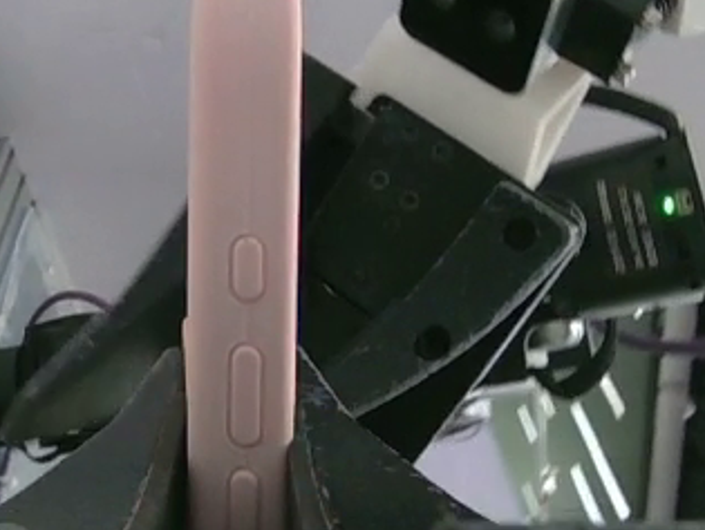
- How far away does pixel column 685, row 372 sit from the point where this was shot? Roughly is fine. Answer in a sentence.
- From the viewpoint of this photo, pixel column 685, row 372 is 475 centimeters away.
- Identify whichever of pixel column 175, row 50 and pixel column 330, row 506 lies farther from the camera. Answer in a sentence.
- Of pixel column 175, row 50 and pixel column 330, row 506, the one with the larger depth is pixel column 175, row 50.
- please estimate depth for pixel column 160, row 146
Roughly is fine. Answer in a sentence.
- In camera coordinates, pixel column 160, row 146 has a depth of 82 centimeters.
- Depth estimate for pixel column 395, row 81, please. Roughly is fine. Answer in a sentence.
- From where the picture was taken, pixel column 395, row 81 is about 25 centimeters away.
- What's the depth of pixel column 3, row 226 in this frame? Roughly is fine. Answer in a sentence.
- Along the camera's viewing axis, pixel column 3, row 226 is 74 centimeters out.
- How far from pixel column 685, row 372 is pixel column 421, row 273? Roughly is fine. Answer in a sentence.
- From pixel column 421, row 273 to pixel column 685, row 372 it is 485 centimeters.
